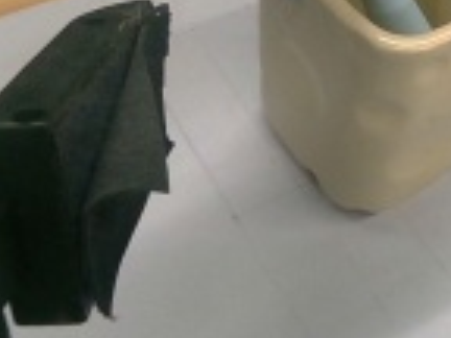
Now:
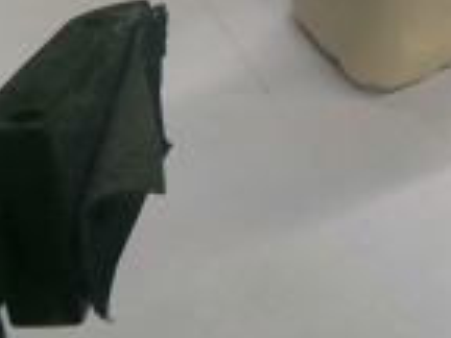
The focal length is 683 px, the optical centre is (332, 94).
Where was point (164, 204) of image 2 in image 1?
out of view
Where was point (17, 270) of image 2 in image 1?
on the gripper
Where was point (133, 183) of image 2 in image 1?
on the gripper
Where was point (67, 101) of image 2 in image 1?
on the gripper
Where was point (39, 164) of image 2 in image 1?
on the gripper
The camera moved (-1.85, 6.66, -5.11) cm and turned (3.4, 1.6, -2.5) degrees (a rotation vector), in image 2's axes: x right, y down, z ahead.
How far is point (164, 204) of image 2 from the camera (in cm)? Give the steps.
Match in image 1: out of view, so can't triangulate
Estimated depth ≈ 27.2 cm
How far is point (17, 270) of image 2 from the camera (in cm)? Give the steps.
Match in image 1: it moves with the camera, so can't triangulate
Estimated depth ≈ 7.8 cm
